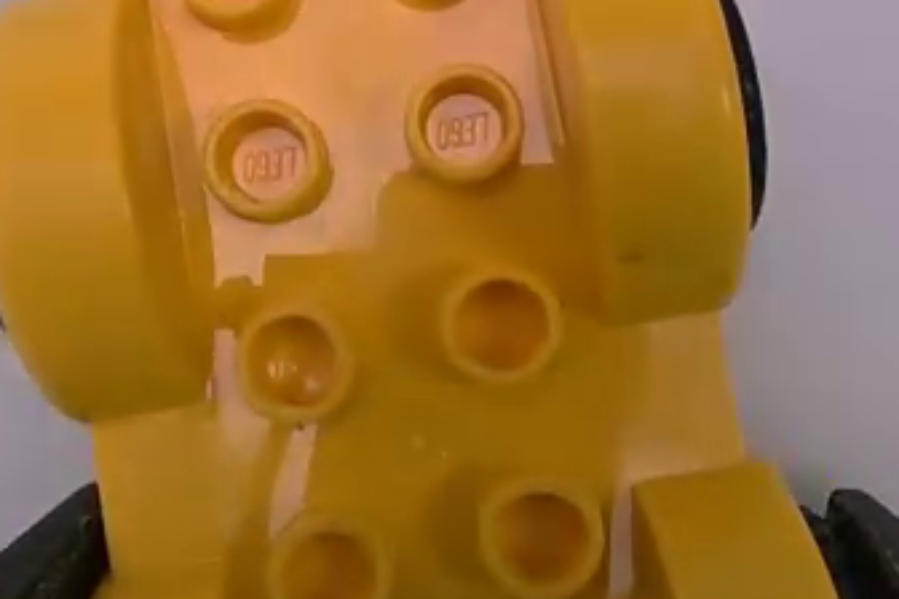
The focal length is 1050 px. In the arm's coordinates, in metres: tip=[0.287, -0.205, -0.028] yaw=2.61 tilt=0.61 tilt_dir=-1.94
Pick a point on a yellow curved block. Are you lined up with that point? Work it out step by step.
Yellow curved block: at (362, 175)
Going straight down, the gripper lands at: (464, 552)
Error right in the image: about -0.005 m
Error up in the image: about 0.032 m
Image right, in the arm's axes = (cos(yaw), sin(yaw)) = (cos(2.61), sin(2.61)) = (-0.862, 0.507)
Image up, in the arm's axes = (-sin(yaw), cos(yaw)) = (-0.507, -0.862)
Move = error right * image right + error up * image up = -0.005 * (-0.862, 0.507) + 0.032 * (-0.507, -0.862) = (-0.012, -0.030) m
New position = tip + move = (0.287, -0.205) + (-0.012, -0.030) = (0.275, -0.235) m
Distance to move = sqrt((-0.012)^2 + (-0.030)^2) = 0.032 m
Lined up (within 0.02 m)? 0.032 >= 0.02, so no
